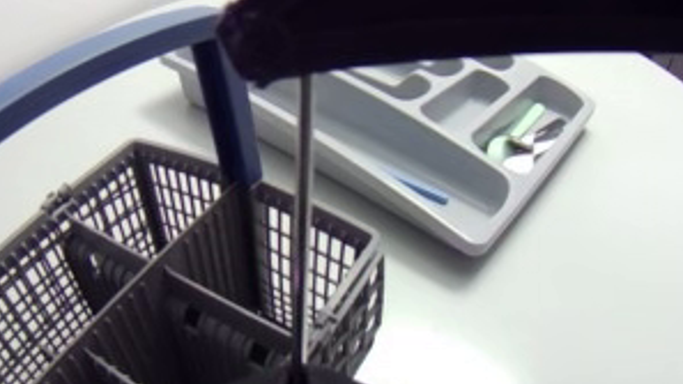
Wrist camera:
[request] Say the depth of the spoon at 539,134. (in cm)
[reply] 49.1 centimetres
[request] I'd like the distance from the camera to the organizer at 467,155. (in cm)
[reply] 41.0 centimetres
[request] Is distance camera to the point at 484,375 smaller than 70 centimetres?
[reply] Yep
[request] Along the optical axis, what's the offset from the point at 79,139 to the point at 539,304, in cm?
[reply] -12.7 centimetres
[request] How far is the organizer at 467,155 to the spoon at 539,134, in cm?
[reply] 12.8 centimetres
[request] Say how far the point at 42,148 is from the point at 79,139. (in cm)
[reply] 4.1 centimetres
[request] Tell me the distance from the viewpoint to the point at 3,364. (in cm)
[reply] 23.0 centimetres
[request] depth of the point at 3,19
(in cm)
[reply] 55.0 centimetres
